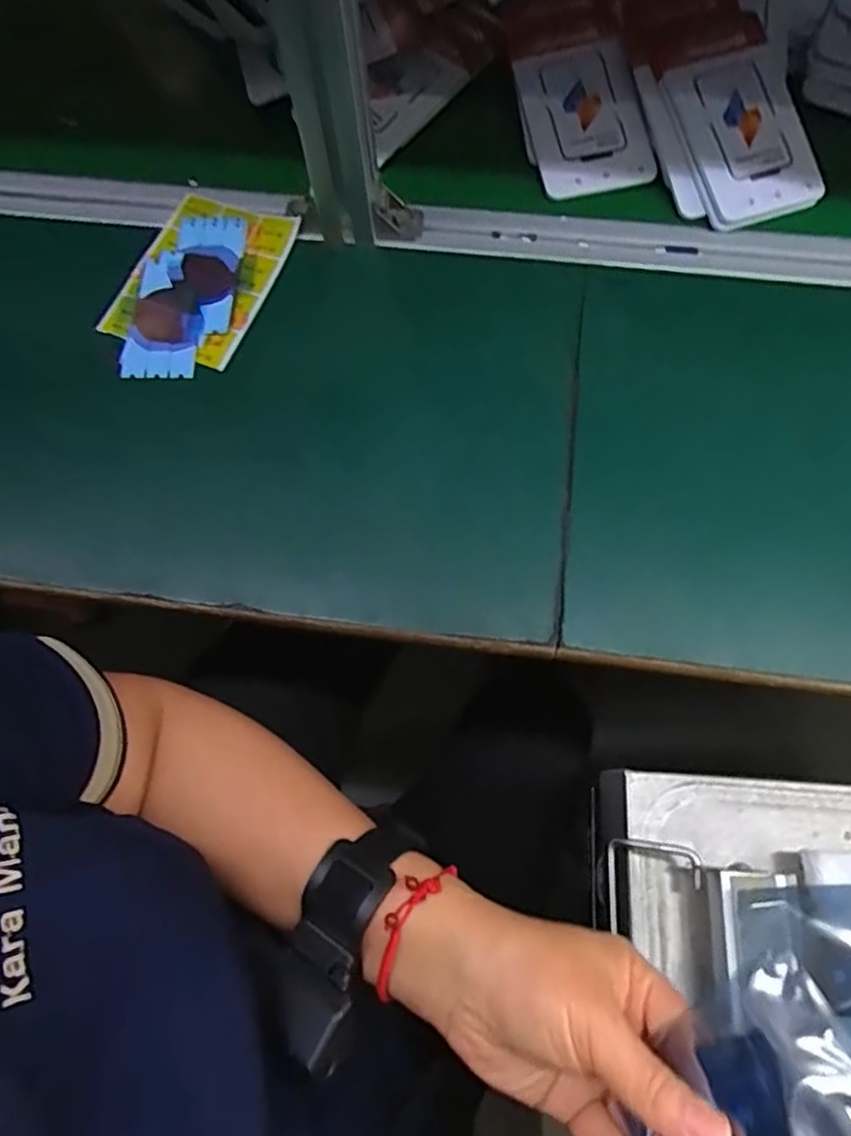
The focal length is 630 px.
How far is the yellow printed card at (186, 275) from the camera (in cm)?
47.2
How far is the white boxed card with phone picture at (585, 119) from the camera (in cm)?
49.8
